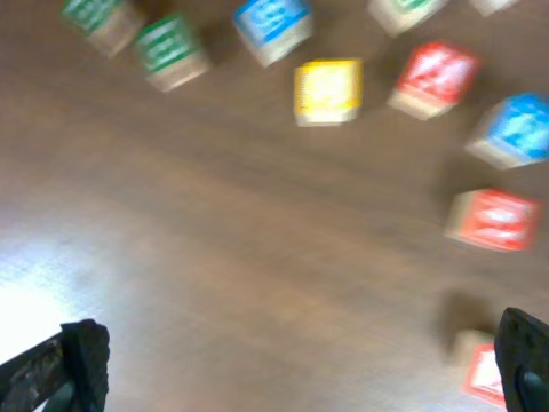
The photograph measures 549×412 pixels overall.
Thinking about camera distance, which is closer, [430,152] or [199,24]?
[430,152]

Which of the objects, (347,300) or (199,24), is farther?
(199,24)

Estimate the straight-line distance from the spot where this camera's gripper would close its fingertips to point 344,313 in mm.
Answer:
167

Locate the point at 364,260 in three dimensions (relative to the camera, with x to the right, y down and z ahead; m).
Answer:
(0.061, 0.037, 0.251)

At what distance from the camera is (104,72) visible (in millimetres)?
281

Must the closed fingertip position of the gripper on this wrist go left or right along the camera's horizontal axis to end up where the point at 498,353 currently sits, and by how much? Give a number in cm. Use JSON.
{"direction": "right", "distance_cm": 5.2}

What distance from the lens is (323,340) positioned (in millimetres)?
253

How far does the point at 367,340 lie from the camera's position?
0.817ft

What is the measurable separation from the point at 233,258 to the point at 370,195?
104mm

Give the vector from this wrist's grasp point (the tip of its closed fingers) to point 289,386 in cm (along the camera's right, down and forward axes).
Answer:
(0.8, 9.1, 16.0)

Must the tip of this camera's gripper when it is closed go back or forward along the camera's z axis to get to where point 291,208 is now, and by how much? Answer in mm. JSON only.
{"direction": "forward", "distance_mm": 164}

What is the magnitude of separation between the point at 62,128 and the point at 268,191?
16.4 centimetres

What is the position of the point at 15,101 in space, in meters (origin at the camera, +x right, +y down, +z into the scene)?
(-0.198, -0.080, 0.291)

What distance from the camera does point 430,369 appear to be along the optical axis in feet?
0.796

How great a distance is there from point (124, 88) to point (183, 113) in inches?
1.97

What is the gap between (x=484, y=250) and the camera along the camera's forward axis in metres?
0.240

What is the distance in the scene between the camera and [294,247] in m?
0.258

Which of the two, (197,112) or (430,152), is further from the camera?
(197,112)

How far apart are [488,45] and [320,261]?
18.6cm

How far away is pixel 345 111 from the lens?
226 mm

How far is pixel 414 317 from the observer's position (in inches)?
9.65

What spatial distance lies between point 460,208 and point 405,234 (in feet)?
0.125

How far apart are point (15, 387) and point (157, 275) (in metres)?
0.210

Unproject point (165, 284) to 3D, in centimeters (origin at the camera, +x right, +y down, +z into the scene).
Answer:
(-7.8, 5.6, 27.0)

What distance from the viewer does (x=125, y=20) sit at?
26.1cm
